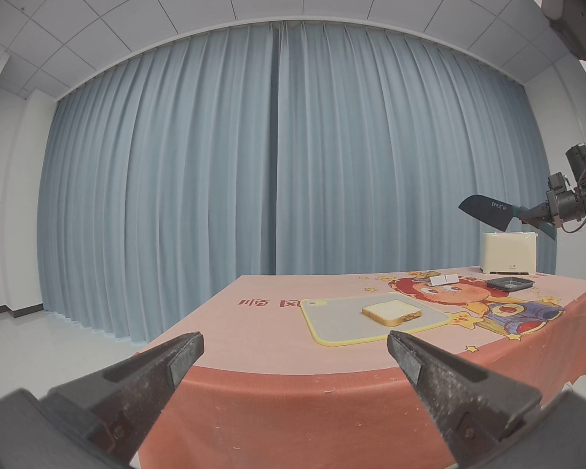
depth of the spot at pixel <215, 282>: 125.9 cm
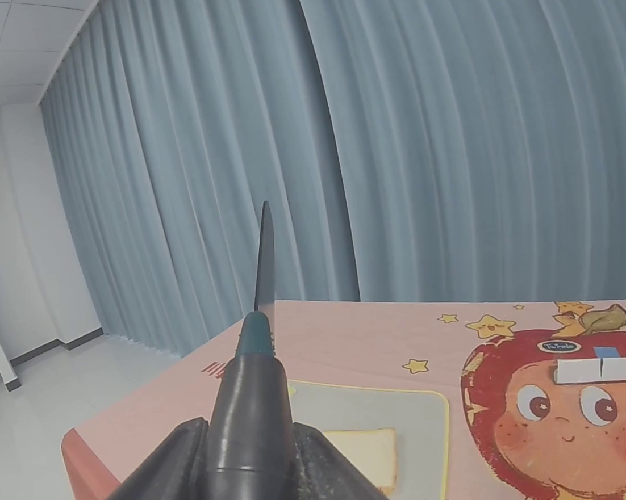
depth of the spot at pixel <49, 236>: 238.8 cm
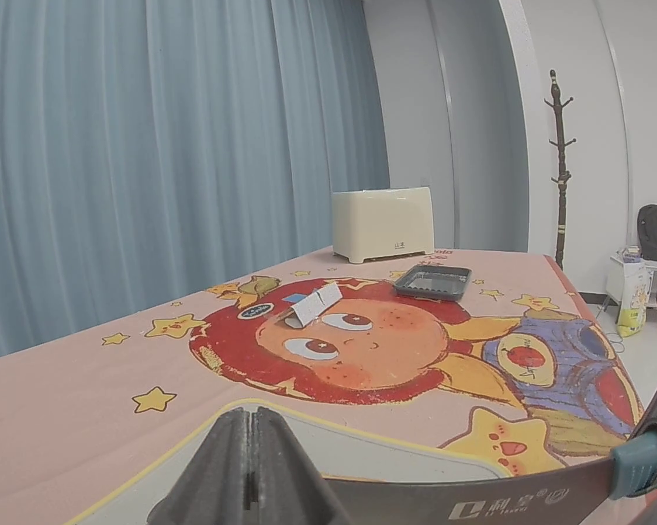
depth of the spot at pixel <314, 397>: 23.1 cm
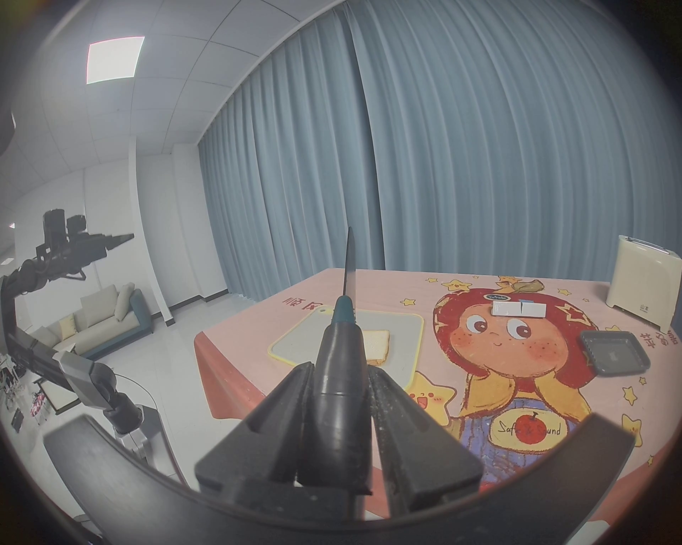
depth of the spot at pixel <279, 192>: 157.1 cm
